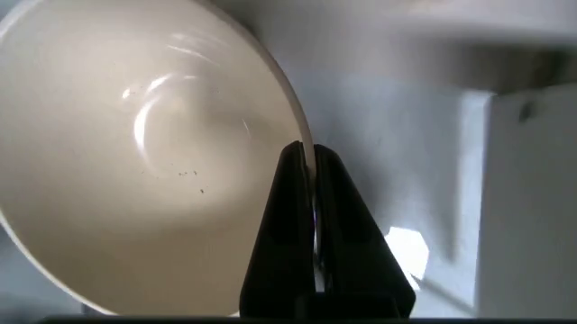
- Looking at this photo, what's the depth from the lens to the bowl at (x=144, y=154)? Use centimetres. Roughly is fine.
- 19 centimetres
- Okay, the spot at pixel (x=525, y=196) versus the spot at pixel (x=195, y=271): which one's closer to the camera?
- the spot at pixel (x=195, y=271)
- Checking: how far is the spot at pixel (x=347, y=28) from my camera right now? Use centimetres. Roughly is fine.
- 53 centimetres
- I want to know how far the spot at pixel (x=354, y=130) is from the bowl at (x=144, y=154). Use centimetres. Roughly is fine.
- 53 centimetres
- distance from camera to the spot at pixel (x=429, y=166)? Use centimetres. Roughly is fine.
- 64 centimetres
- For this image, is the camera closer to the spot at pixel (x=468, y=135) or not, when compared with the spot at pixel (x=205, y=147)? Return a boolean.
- false
